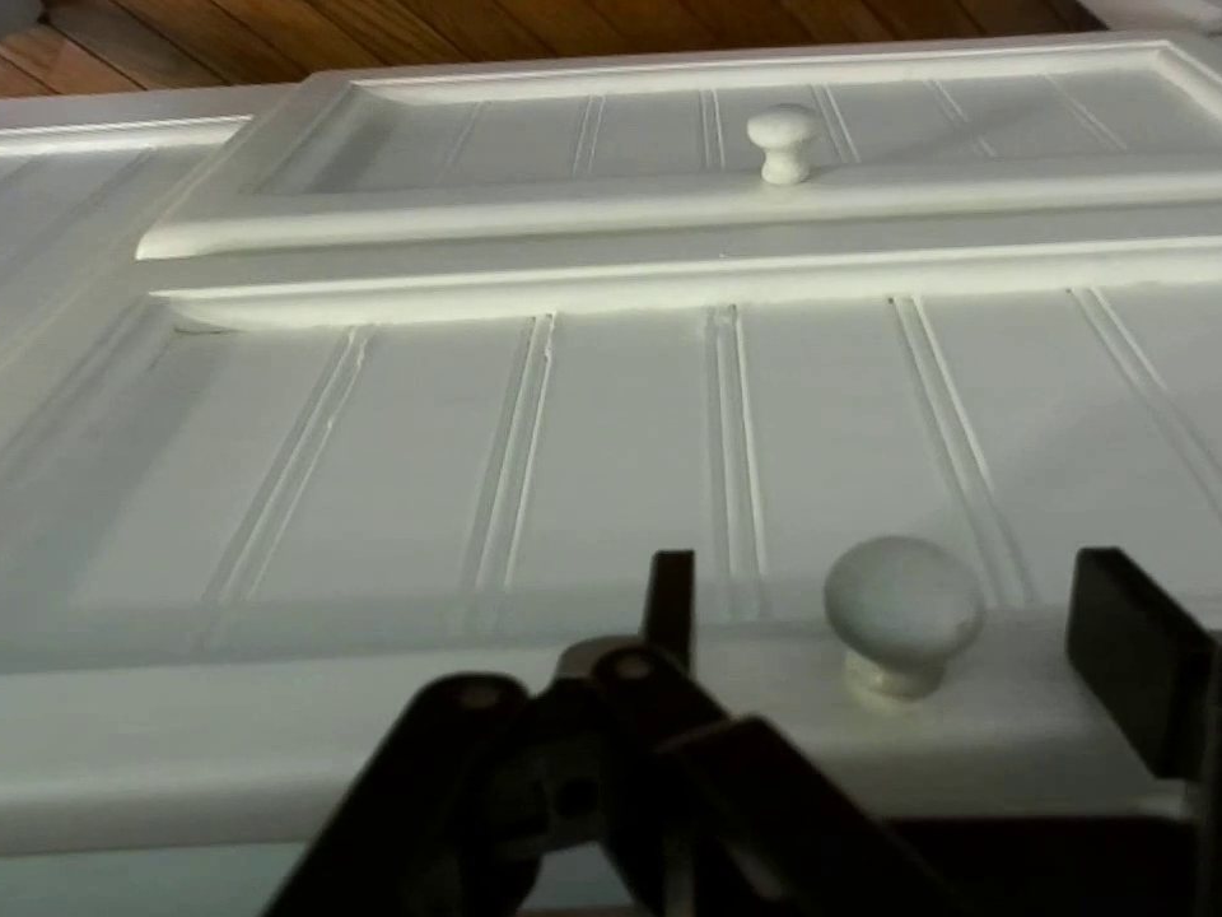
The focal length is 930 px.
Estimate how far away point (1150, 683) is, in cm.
14.4
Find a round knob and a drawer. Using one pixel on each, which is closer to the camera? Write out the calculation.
Round knob: at (904, 604), depth ~ 16.2 cm
Drawer: at (630, 447), depth ~ 24.5 cm
Depths: 16.2 < 24.5
Answer: round knob
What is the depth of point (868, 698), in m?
0.17
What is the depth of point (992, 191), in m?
0.35
